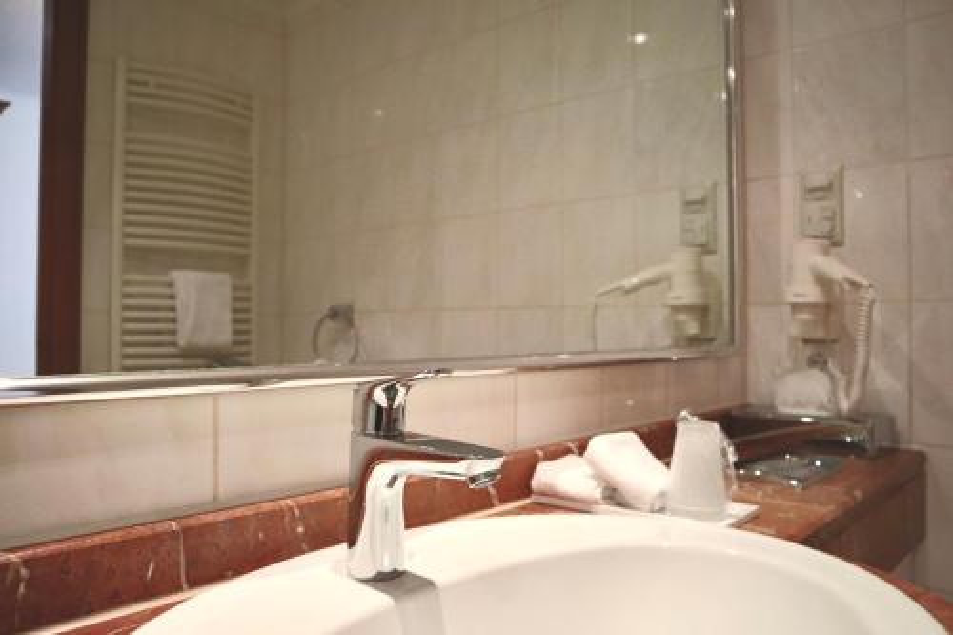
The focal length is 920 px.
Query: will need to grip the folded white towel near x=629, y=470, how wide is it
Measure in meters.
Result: 0.051 meters
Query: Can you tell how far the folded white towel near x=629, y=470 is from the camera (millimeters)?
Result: 911 millimeters
